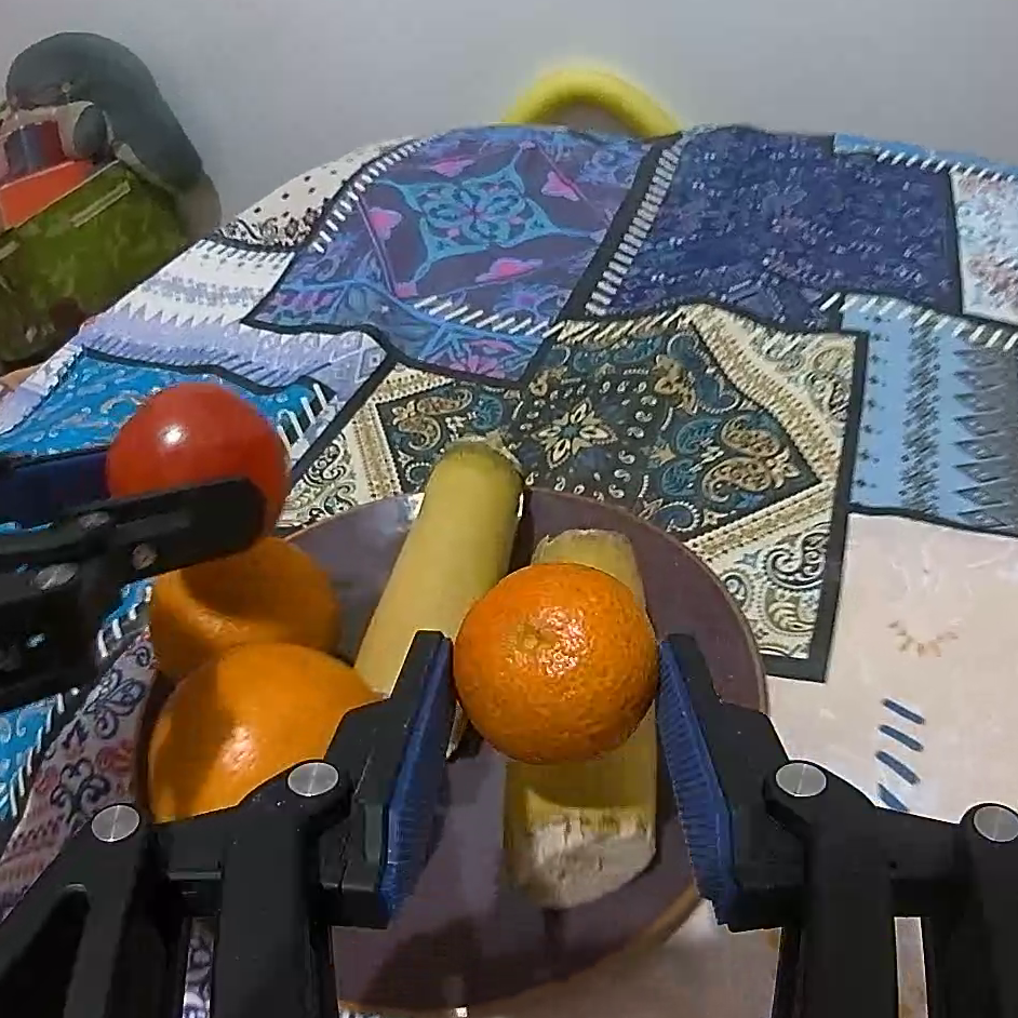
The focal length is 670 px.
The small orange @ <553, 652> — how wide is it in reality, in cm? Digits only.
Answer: 3.4
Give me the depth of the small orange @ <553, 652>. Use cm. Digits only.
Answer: 10.4
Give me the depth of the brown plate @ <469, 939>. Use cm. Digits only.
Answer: 13.4
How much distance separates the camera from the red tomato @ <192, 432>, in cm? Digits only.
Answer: 14.9
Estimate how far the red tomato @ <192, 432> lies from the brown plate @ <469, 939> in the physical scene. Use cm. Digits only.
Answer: 14.1
